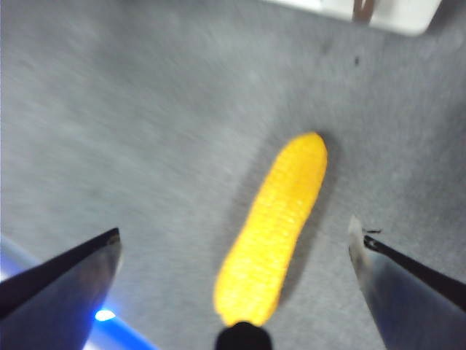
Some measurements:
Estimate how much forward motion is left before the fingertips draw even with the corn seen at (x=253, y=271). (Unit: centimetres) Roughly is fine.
To be level with the corn seen at (x=253, y=271), the gripper must still advance 5cm.

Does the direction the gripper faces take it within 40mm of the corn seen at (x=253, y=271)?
no

